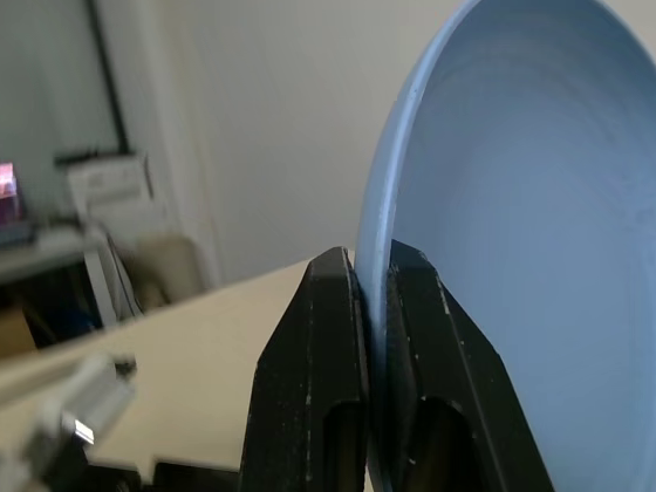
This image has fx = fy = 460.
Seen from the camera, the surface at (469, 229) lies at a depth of five inches.
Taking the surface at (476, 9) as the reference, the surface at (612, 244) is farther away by three inches.
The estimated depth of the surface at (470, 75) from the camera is five inches.
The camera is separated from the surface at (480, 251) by five inches.
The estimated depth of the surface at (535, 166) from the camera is six inches.
